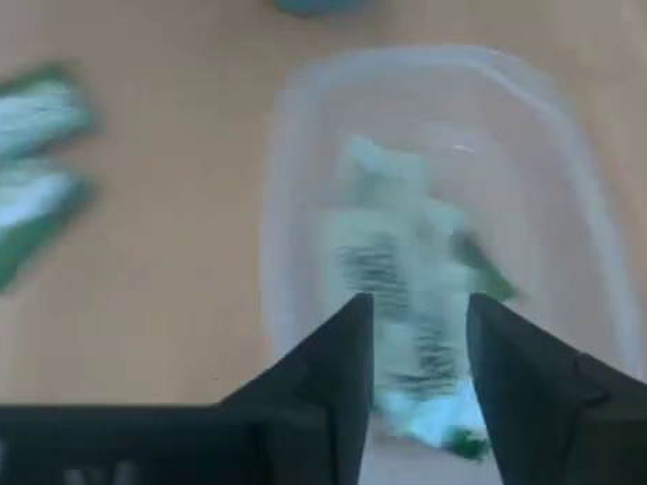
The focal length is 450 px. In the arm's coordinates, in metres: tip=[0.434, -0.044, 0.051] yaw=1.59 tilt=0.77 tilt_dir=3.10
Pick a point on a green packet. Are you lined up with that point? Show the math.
Green packet: at (25, 112)
Spot straight below the gripper: (397, 361)
Offset right in the picture: about -0.150 m
Offset up in the picture: about 0.096 m
Picture right, in the arm's axes = (cos(yaw), sin(yaw)) = (cos(1.59), sin(1.59)) = (-0.019, 1.000)
Picture up, in the arm's axes = (-sin(yaw), cos(yaw)) = (-1.000, -0.019)
Move = offset right * picture right + offset up * picture up = -0.150 * (-0.019, 1.000) + 0.096 * (-1.000, -0.019) = (-0.093, -0.152) m
Goal = tip + move = (0.434, -0.044) + (-0.093, -0.152) = (0.341, -0.196) m
Length of the move = sqrt((-0.093)^2 + (-0.152)^2) = 0.178 m
Lined up (within 0.02 m)? 0.178 >= 0.02, so no
